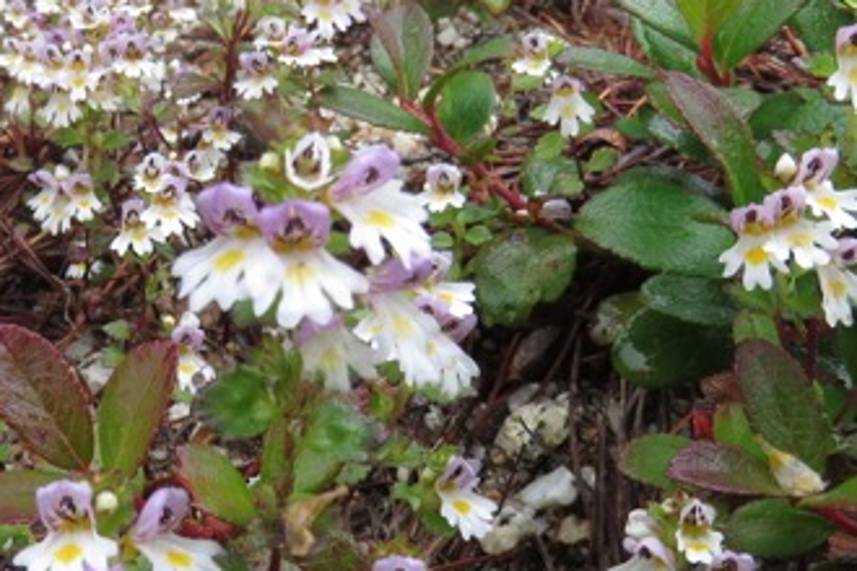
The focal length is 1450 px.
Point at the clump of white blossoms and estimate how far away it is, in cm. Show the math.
Position in the image: (325, 281)
Opposite edges: (203, 193), (476, 364)
Span in pixels = √((476 − 203)² + (364 − 193)²) = 322 px
Physical span ≈ 3.3 cm
Depth = focal length × physical span ÷ span in pixels = 1450 × 3.3 ÷ 322 = 14.9 cm
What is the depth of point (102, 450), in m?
0.163
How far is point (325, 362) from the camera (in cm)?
15.2
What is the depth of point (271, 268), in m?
0.143
